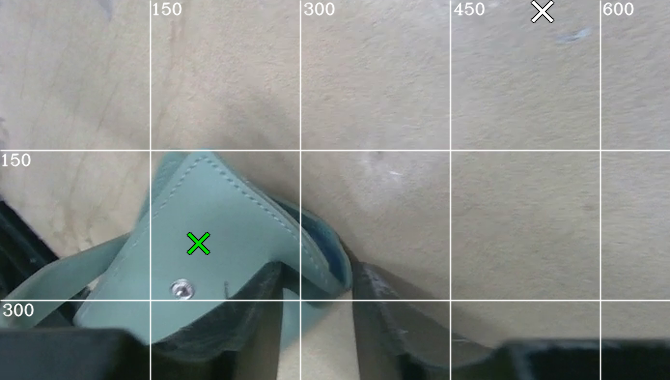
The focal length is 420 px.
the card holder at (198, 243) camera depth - 14 cm
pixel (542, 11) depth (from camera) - 11 cm
